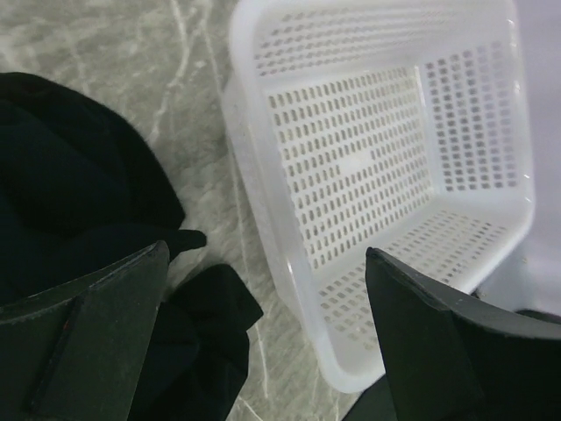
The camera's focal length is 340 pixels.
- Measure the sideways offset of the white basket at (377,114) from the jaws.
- Right: 0.115 m
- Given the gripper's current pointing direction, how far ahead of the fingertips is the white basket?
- Around 0.257 m
